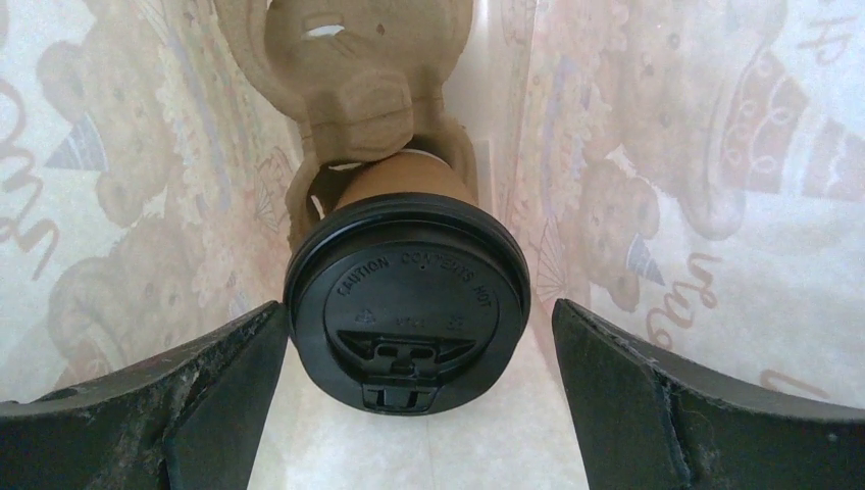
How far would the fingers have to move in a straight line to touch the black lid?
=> 0.011 metres
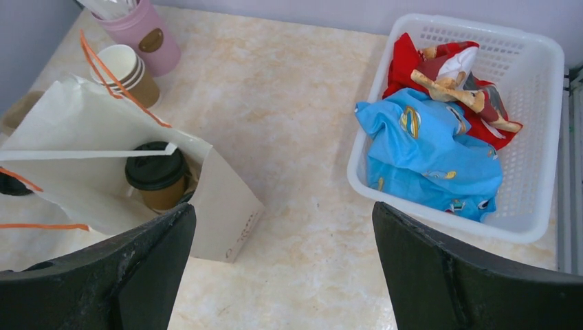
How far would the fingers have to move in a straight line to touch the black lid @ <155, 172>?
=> 0.356 metres
